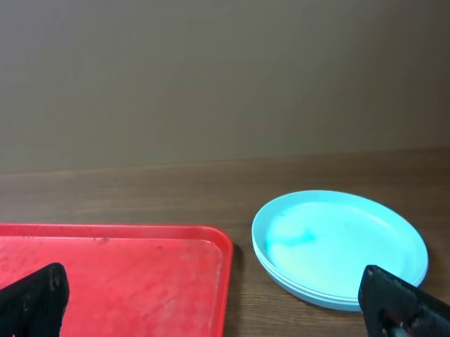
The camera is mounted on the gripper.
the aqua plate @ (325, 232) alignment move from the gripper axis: right 137 millimeters / down 158 millimeters
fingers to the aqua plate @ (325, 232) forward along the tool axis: 237 millimeters
